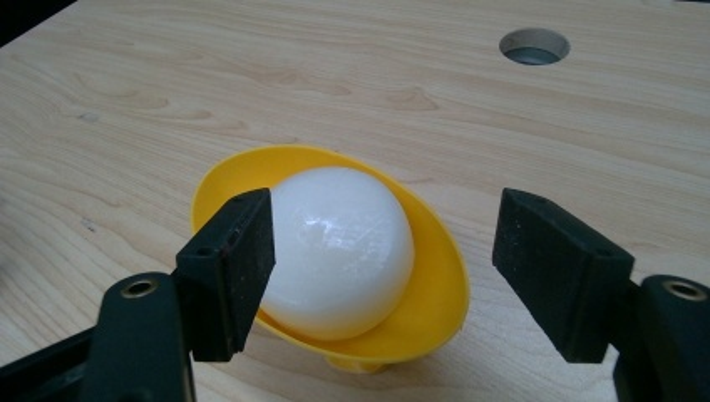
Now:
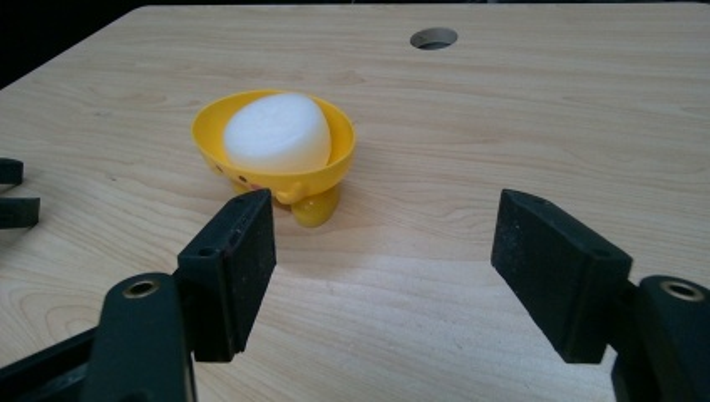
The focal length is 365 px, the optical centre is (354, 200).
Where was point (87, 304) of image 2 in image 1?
out of view
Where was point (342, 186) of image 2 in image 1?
hidden
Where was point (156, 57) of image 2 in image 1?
[160, 37]
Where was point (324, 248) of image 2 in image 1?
out of view
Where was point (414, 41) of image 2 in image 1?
[503, 45]
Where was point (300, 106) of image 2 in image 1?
[369, 205]
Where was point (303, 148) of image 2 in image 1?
[374, 292]
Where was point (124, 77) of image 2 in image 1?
[119, 63]
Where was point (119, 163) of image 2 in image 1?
[101, 202]
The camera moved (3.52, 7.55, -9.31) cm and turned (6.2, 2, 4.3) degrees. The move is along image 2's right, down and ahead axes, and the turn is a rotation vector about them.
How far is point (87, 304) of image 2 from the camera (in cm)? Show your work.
Same point in image 1: out of view, so can't triangulate
Estimated depth: about 23.4 cm
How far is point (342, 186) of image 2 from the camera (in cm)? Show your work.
Same point in image 1: hidden, so can't triangulate
Estimated depth: about 26.4 cm
